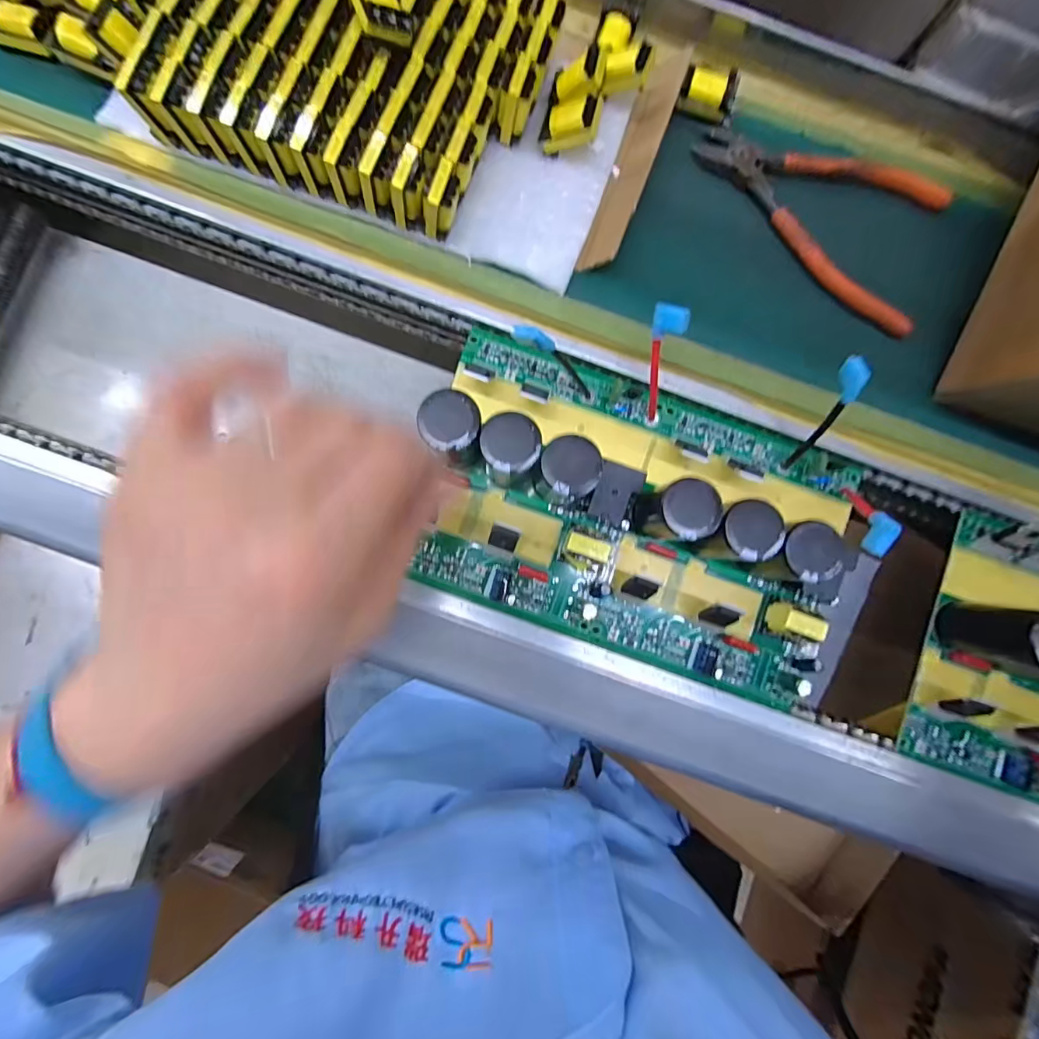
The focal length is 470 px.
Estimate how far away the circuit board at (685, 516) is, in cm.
24.7
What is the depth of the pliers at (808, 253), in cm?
26.9
